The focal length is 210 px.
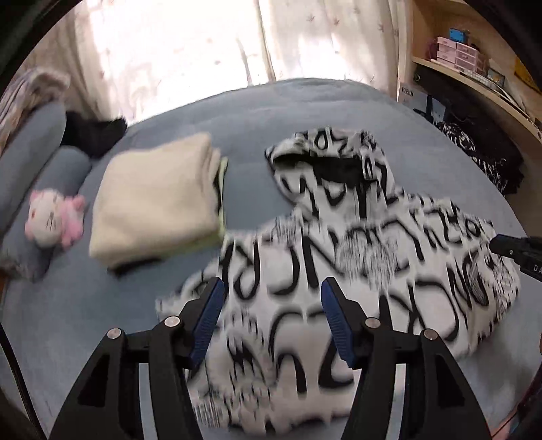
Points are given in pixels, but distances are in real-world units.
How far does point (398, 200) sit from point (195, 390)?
0.464m

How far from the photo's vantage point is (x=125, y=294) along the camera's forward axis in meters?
0.317

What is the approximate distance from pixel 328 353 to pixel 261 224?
0.245 metres

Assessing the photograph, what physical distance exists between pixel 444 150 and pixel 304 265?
0.640m

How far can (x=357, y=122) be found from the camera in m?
0.589

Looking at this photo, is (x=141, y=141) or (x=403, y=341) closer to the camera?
(x=403, y=341)

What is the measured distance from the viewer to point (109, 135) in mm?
728

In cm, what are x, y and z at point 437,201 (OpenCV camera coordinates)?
(36.7, -6.1, 35.7)

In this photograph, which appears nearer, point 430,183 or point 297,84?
point 430,183

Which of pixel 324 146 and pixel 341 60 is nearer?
pixel 324 146

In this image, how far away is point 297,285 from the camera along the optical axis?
0.282 m

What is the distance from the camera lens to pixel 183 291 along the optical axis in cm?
30.0

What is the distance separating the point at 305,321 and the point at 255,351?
0.074 meters

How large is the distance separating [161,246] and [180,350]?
11.53 inches

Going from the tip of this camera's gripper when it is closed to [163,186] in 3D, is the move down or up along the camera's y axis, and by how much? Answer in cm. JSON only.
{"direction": "up", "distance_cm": 11.2}

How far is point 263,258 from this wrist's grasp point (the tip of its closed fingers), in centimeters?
18.8

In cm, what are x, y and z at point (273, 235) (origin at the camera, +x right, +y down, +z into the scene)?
(0.4, 1.0, 34.0)

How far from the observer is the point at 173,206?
0.311 metres

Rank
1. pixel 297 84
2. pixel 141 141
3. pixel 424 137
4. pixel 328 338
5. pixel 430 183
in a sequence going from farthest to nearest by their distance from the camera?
pixel 297 84 > pixel 141 141 > pixel 424 137 > pixel 430 183 > pixel 328 338

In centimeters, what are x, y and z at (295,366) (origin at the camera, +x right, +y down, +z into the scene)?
(2.9, 16.6, 21.6)

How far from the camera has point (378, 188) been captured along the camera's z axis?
32.9 cm

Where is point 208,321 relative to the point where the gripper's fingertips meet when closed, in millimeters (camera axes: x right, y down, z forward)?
(-29, 8, -42)

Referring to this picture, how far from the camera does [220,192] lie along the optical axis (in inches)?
16.85

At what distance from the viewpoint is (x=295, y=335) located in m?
0.240

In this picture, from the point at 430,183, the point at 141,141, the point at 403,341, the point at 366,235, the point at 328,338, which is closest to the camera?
the point at 403,341

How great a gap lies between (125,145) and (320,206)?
903 mm

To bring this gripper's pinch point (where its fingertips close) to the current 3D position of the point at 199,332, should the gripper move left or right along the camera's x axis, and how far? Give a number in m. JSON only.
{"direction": "left", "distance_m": 0.029}
